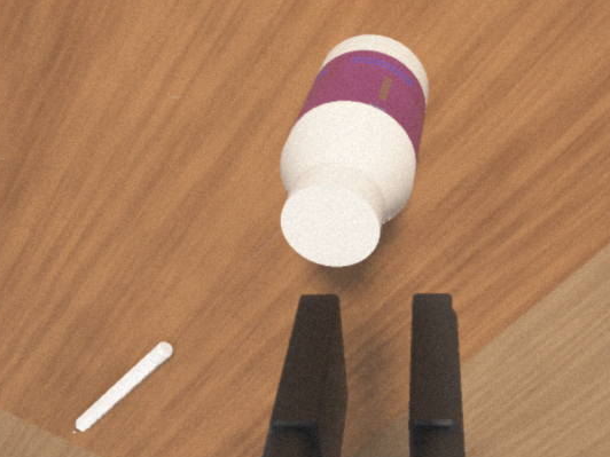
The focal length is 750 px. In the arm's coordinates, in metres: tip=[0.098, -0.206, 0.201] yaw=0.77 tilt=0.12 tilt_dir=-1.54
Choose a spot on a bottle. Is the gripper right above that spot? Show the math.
Bottle: pixel (353, 149)
Where the gripper would land: (439, 15)
Gap right in the picture: about -0.022 m
Gap up in the picture: about -0.014 m
Picture right, in the arm's axes = (cos(yaw), sin(yaw)) = (cos(0.77), sin(0.77)) = (0.718, 0.696)
Picture up, in the arm's axes = (-sin(yaw), cos(yaw)) = (-0.696, 0.718)
Move = gap right * picture right + gap up * picture up = -0.022 * (0.718, 0.696) + (-0.014) * (-0.696, 0.718) = (-0.006, -0.025) m
Goal = tip + move = (0.098, -0.206) + (-0.006, -0.025) = (0.092, -0.231) m
Distance to move = sqrt((-0.006)^2 + (-0.025)^2) = 0.026 m
Lined up (within 0.02 m)? 0.026 >= 0.02, so no
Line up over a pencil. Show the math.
Pencil: pixel (124, 386)
Where the gripper would land: (439, 15)
Gap right in the picture: about -0.175 m
Gap up in the picture: about -0.208 m
Picture right, in the arm's axes = (cos(yaw), sin(yaw)) = (cos(0.77), sin(0.77)) = (0.718, 0.696)
Picture up, in the arm's axes = (-sin(yaw), cos(yaw)) = (-0.696, 0.718)
Move = gap right * picture right + gap up * picture up = -0.175 * (0.718, 0.696) + (-0.208) * (-0.696, 0.718) = (0.019, -0.271) m
Goal = tip + move = (0.098, -0.206) + (0.019, -0.271) = (0.117, -0.477) m
Distance to move = sqrt(0.019^2 + (-0.271)^2) = 0.272 m
Lined up before the move (within 0.02 m)? 0.272 >= 0.02, so no
